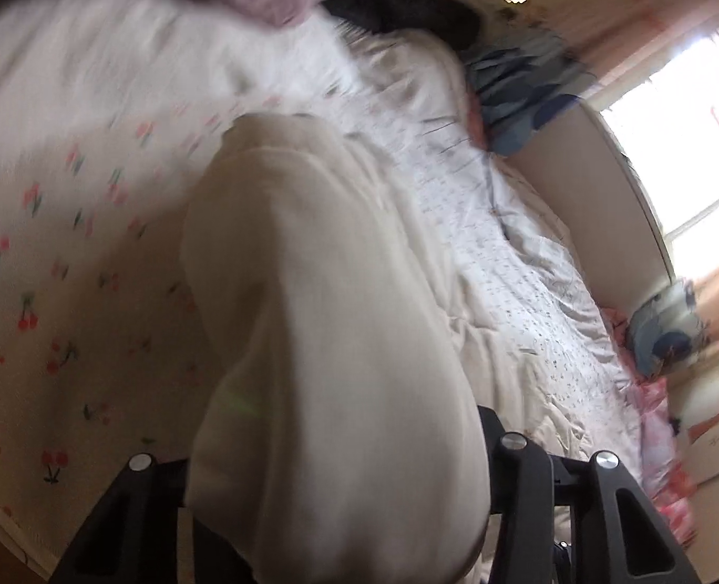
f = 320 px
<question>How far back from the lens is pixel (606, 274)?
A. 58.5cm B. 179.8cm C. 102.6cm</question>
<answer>C</answer>
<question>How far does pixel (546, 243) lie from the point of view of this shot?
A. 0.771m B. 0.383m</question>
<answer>A</answer>
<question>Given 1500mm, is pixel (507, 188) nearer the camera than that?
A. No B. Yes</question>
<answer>B</answer>
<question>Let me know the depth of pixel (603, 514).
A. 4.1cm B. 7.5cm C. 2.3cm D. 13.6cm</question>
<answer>A</answer>
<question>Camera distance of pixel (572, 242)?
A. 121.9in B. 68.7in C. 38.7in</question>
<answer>C</answer>
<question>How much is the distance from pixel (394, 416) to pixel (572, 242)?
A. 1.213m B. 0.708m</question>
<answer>A</answer>
